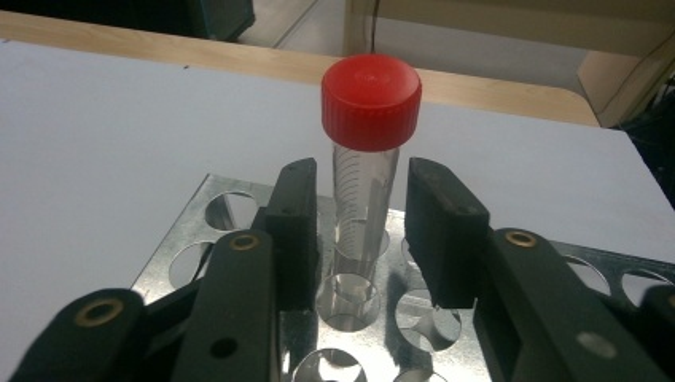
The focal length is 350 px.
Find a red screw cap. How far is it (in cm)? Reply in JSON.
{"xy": [371, 86], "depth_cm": 6.8}
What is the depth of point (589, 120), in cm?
33.3
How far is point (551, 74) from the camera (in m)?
1.79
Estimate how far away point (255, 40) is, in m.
1.92
